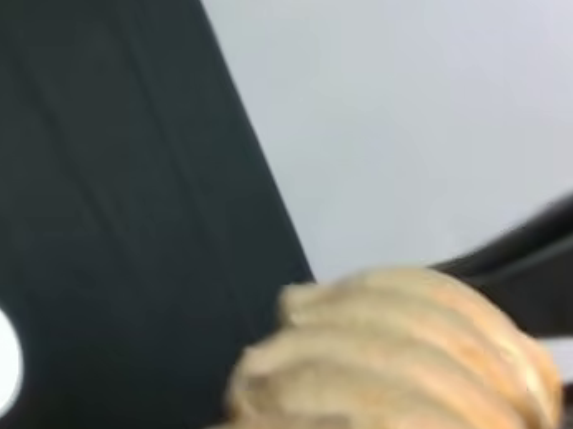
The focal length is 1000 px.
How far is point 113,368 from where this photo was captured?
1.756 feet

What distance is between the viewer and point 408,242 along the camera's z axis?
0.803 meters

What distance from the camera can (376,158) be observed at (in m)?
0.798

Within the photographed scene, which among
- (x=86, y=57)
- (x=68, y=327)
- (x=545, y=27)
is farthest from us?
(x=545, y=27)

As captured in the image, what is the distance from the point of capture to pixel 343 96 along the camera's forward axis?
79.7 centimetres

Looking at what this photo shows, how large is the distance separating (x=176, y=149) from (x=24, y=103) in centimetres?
16.2

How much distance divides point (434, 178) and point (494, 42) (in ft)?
0.366

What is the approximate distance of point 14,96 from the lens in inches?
20.70

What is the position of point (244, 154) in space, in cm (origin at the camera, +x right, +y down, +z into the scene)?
(-3.3, -4.6, 78.0)

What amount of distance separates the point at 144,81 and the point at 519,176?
11.37 inches

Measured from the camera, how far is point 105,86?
0.617 metres

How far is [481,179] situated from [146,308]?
12.07 inches

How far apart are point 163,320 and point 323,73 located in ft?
0.937

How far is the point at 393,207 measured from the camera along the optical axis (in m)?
0.802

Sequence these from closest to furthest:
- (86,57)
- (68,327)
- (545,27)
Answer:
(68,327) → (86,57) → (545,27)

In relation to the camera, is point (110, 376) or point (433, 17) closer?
point (110, 376)

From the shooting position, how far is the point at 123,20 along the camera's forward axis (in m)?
0.667

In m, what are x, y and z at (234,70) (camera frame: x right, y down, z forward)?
(-0.043, -0.118, 0.822)

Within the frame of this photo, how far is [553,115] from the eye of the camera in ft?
2.434

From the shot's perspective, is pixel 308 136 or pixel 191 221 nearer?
pixel 191 221

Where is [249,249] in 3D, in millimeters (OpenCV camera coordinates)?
(-27, 25, 735)

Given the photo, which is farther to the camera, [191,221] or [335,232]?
[335,232]

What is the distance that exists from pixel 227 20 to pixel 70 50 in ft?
0.803
